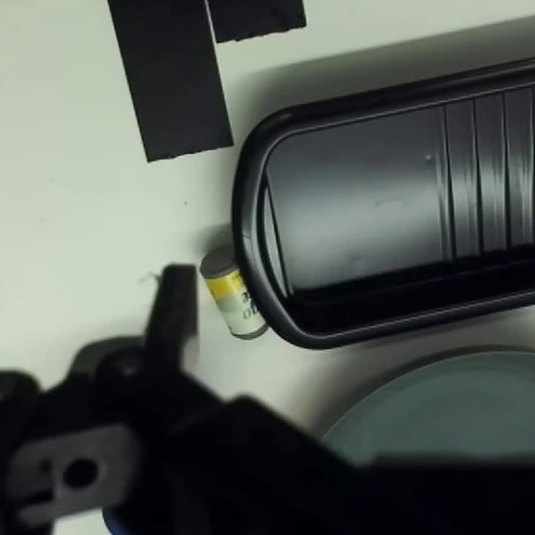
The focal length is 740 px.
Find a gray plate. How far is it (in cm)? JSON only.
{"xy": [498, 402], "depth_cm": 51.1}
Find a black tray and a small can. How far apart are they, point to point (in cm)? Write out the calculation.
Black tray: at (444, 201), depth ≈ 44.6 cm
Small can: at (219, 270), depth ≈ 42.4 cm
Difference in the image plane ≈ 14.0 cm
Depth difference = 44.6 − 42.4 = 2.2 cm
Distance = √(difference in the image plane² + depth difference²) = √(14.0² + 2.2²) = 14.2 cm
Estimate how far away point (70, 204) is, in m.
0.428
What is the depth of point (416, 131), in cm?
42.6
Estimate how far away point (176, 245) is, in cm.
44.4
